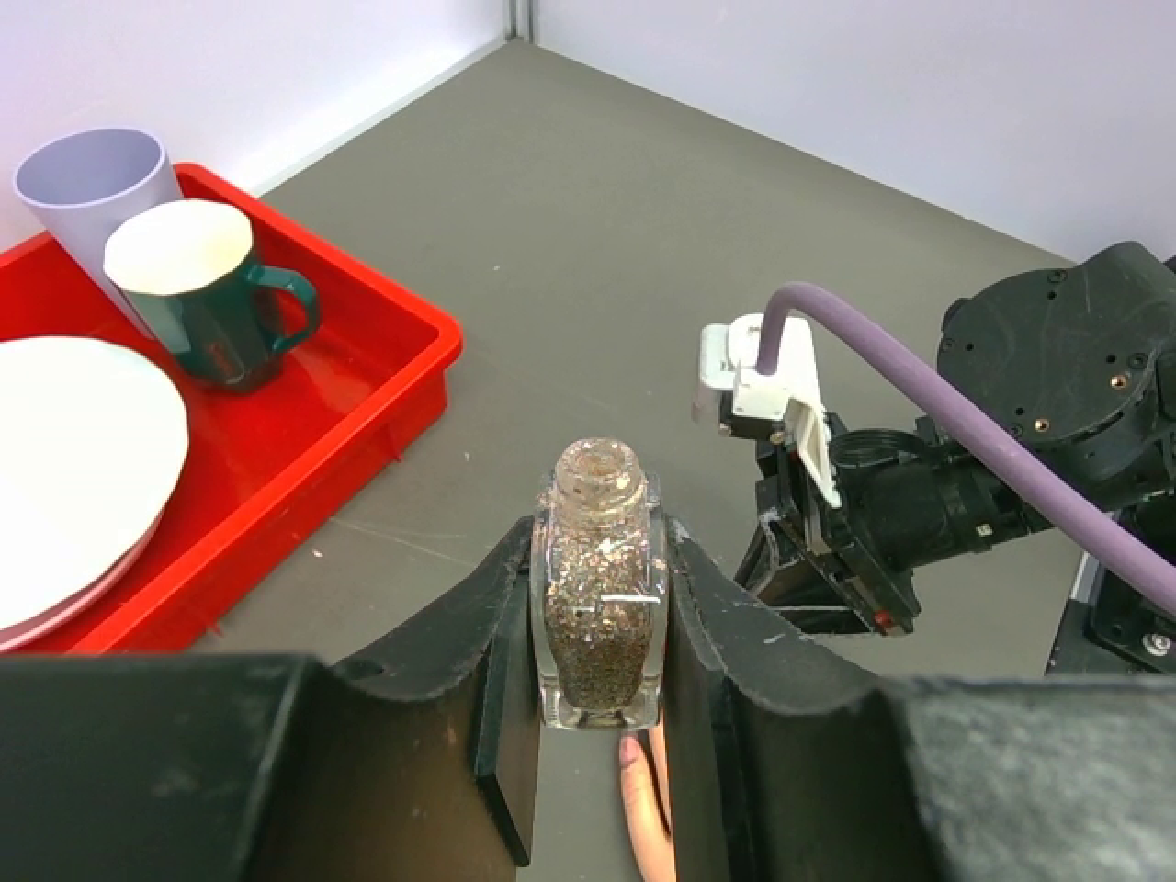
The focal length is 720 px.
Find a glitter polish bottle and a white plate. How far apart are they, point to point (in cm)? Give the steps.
Glitter polish bottle: at (598, 546), depth ≈ 10.4 cm
White plate: at (92, 418), depth ≈ 45.2 cm
Difference in the image plane ≈ 32.2 cm
Depth difference = 45.2 - 10.4 = 34.8 cm
Distance = √(difference in the image plane² + depth difference²) = √(32.2² + 34.8²) = 47.4 cm
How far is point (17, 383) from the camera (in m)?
0.453
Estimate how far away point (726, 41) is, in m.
0.709
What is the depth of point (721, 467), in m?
0.496
